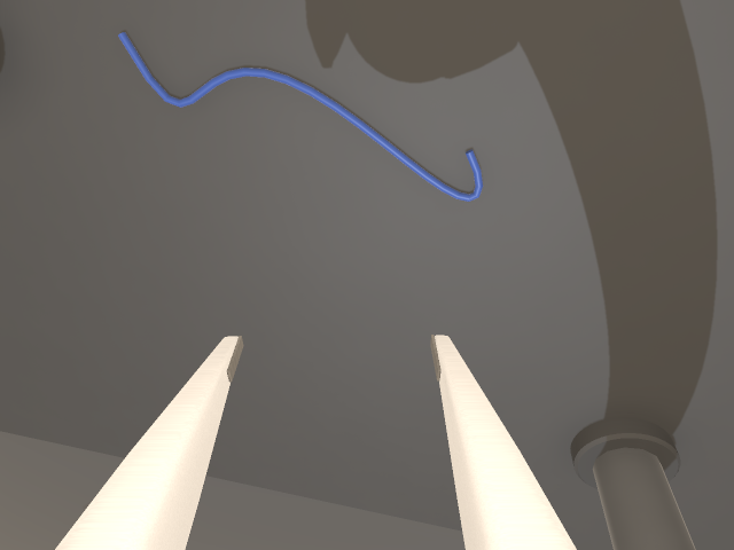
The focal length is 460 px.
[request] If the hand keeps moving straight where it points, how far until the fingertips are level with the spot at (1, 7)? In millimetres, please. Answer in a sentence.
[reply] The forward distance from the fingertips along the gripper's pointing direction to the spot at (1, 7) is 245 mm.
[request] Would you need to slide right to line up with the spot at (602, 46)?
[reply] yes
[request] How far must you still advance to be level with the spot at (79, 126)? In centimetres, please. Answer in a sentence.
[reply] Ignoring sideways offset, the spot at (79, 126) is ahead of the fingertips along the gripper's pointing direction by 24.0 cm.
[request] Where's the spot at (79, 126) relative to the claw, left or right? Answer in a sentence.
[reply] To line up with the spot at (79, 126), the gripper must shift left.
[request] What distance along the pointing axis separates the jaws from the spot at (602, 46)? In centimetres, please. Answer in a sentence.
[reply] Along the tool axis, the spot at (602, 46) sits beyond the tool tip by 17.4 cm.
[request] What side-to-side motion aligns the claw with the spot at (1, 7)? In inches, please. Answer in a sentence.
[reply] The lateral shift required before the jaws line up with the spot at (1, 7) is 9.5 in left.
